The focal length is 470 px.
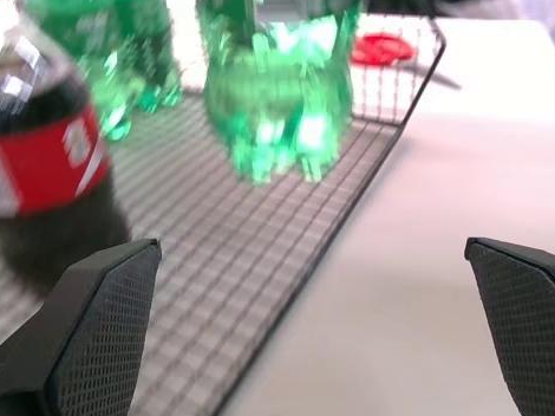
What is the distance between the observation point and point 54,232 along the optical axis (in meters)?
0.194

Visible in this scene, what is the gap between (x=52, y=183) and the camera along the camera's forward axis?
0.599 feet

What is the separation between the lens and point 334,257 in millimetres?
255

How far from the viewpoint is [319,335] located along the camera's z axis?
0.694ft

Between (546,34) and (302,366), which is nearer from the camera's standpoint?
(302,366)

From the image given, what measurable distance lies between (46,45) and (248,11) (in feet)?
0.294

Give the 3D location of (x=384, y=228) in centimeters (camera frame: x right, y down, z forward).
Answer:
(6.2, 1.2, 27.4)

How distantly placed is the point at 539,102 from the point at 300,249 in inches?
12.03

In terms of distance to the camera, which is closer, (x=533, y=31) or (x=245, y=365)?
(x=245, y=365)

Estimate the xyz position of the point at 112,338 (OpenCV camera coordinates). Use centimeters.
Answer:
(-2.6, 2.1, 7.4)

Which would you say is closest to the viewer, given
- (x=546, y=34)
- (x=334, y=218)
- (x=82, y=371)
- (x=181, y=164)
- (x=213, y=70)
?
(x=82, y=371)

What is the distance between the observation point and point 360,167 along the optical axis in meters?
0.326

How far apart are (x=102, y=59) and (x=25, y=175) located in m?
0.183

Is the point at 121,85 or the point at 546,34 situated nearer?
the point at 121,85

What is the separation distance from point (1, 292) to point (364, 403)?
0.186 metres

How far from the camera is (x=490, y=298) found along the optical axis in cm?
9.5

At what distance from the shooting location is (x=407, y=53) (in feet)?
1.682

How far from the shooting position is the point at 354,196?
0.296m

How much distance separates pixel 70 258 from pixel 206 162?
148 millimetres

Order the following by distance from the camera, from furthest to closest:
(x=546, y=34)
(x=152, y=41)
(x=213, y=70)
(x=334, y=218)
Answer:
(x=546, y=34) → (x=152, y=41) → (x=334, y=218) → (x=213, y=70)

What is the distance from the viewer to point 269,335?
21.2 centimetres

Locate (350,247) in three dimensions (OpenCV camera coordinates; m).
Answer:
(0.040, 0.022, 0.261)
